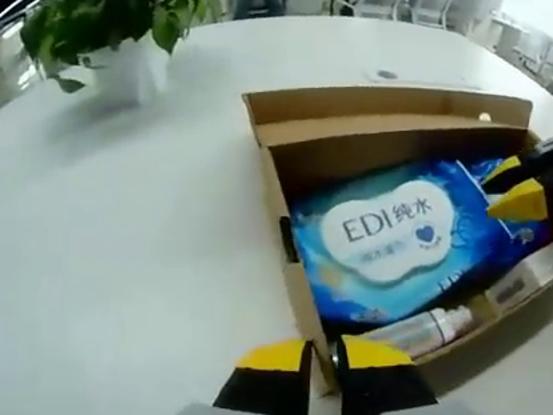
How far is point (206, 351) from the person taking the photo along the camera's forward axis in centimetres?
18.6

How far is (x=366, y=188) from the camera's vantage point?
22.2 cm

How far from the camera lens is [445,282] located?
17.3 centimetres

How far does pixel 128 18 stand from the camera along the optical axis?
29.8 centimetres

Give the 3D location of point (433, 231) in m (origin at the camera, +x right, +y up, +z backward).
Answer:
(0.119, -0.018, -0.192)

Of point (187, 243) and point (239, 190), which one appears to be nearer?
point (187, 243)

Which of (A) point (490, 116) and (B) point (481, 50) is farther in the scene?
(B) point (481, 50)

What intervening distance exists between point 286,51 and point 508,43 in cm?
478.6

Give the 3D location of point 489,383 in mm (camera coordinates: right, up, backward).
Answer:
(159, -141, -141)

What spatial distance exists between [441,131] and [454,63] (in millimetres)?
587

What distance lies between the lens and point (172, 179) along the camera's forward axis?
0.307 meters

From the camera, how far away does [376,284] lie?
182mm

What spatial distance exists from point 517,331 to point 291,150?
25.0 centimetres

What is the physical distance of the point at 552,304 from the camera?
167 millimetres

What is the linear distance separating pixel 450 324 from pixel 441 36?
1084mm

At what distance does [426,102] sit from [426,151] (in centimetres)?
18.4

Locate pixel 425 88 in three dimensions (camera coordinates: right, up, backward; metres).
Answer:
(0.205, 0.174, -0.337)

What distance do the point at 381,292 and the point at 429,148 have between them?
132mm

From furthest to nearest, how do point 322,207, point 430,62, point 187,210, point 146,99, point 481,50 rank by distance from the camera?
point 481,50, point 430,62, point 146,99, point 187,210, point 322,207

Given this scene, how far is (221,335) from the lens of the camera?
0.638 ft

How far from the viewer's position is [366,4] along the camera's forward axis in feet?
6.385

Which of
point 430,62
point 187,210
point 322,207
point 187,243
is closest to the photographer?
point 322,207

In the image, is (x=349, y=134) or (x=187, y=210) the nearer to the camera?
(x=349, y=134)
